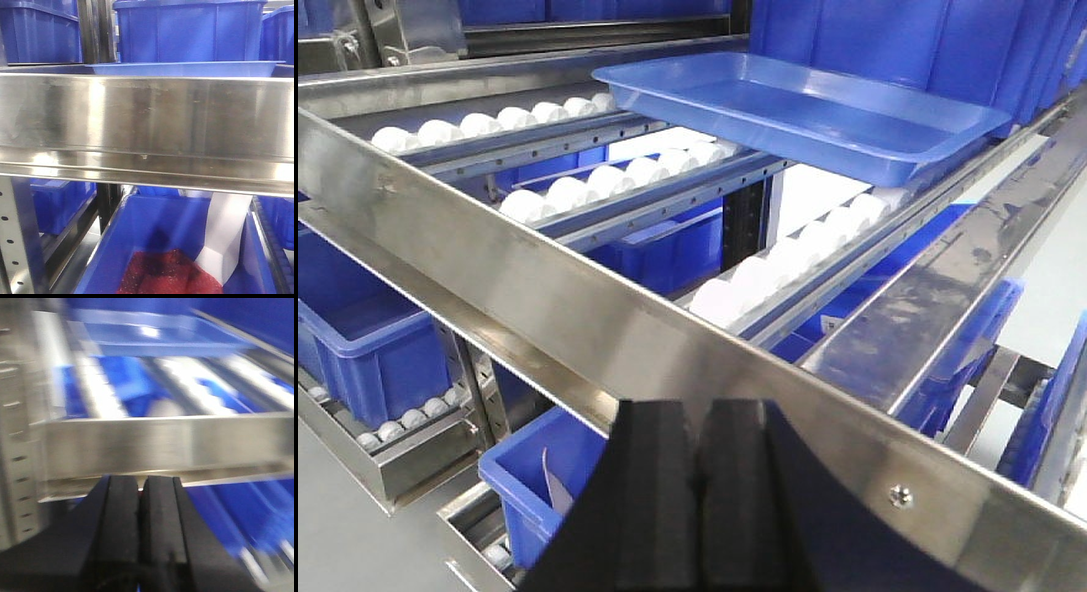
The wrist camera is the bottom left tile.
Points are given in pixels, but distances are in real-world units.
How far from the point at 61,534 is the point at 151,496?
3.3 cm

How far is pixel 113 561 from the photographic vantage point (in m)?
0.074

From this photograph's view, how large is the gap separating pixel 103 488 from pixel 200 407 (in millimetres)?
328

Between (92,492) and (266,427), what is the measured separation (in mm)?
314

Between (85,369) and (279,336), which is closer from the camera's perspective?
(85,369)

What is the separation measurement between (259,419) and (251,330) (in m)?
0.599

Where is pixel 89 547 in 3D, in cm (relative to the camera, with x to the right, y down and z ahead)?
(-1.3, 2.3, 7.0)

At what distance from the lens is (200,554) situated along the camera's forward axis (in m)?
0.073

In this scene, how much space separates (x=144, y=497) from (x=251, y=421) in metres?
0.285

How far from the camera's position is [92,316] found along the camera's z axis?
75.6cm

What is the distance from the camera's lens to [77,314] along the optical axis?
68.4 cm

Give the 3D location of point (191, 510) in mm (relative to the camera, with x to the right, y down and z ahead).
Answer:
(14, 20, 95)

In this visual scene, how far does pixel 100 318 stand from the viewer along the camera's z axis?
75.0cm

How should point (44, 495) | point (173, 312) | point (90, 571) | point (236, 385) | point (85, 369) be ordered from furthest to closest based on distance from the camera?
1. point (173, 312)
2. point (236, 385)
3. point (85, 369)
4. point (44, 495)
5. point (90, 571)

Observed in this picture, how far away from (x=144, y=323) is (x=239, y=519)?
629mm

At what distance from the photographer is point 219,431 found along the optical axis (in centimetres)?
34.8

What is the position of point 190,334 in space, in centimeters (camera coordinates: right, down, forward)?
(11.9, -30.2, 82.2)

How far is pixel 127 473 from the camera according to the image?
0.323 meters

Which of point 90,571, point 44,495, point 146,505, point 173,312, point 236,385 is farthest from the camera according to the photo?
point 173,312

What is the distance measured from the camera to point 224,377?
591 millimetres

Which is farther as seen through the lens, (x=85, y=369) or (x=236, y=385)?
(x=236, y=385)

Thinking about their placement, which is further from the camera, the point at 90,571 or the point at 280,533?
the point at 280,533

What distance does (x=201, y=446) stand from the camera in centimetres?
34.7
